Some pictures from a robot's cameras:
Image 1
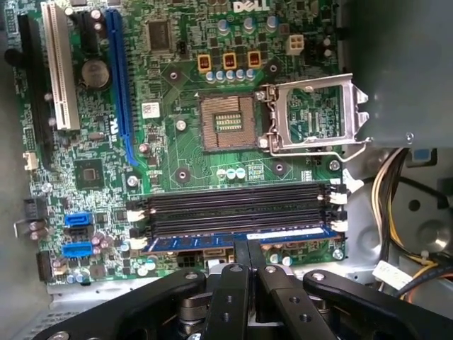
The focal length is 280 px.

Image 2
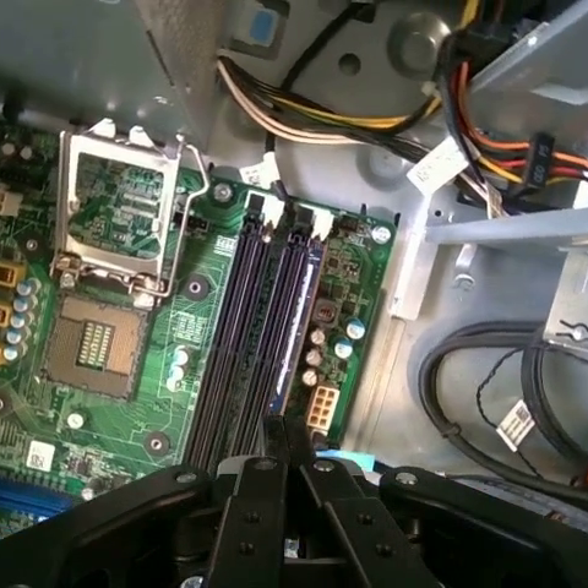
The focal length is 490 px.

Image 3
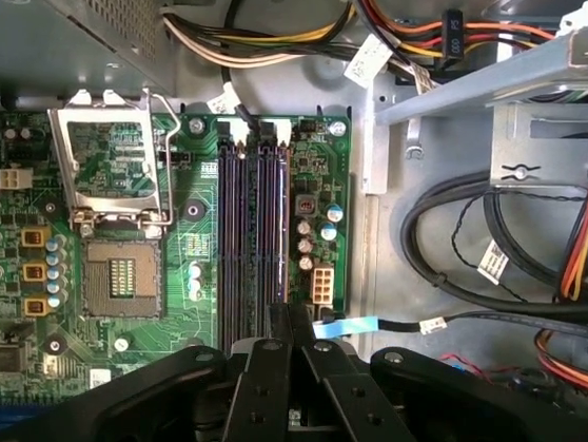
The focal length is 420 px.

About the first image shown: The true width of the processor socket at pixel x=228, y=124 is 1.6 inches.
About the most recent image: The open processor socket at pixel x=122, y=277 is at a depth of 8.7 inches.
